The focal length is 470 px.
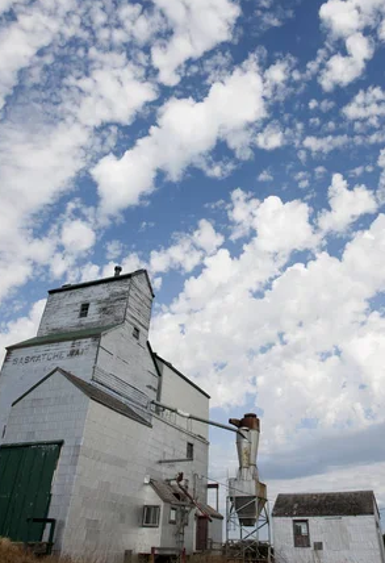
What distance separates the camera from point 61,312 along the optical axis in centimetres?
3011

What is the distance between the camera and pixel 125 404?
26471mm

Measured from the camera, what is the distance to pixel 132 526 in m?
22.3

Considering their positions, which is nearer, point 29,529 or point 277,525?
point 29,529

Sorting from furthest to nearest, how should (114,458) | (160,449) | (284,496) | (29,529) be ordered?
1. (284,496)
2. (160,449)
3. (114,458)
4. (29,529)

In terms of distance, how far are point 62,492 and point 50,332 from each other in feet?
41.6

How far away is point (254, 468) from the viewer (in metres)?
30.5

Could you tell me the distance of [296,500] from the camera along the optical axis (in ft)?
107

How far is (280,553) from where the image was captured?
1197 inches

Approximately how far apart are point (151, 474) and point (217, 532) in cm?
1134

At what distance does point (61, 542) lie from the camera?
17671mm

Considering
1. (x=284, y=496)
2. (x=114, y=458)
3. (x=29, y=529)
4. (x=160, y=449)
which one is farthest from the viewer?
(x=284, y=496)

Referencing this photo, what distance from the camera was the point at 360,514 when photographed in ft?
96.6

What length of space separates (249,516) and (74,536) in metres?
13.7

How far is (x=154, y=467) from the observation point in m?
26.4

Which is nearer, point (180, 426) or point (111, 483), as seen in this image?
point (111, 483)

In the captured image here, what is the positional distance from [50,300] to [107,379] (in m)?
8.19

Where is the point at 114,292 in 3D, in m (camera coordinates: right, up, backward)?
(-4.79, -0.77, -29.27)

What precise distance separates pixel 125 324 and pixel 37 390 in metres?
7.56

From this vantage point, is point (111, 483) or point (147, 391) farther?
point (147, 391)

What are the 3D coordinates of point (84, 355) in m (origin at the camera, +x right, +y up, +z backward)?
(-5.66, -3.97, -25.03)

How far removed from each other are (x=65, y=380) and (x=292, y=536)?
19395 millimetres

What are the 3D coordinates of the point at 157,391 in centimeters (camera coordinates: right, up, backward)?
(-233, -731, -3138)
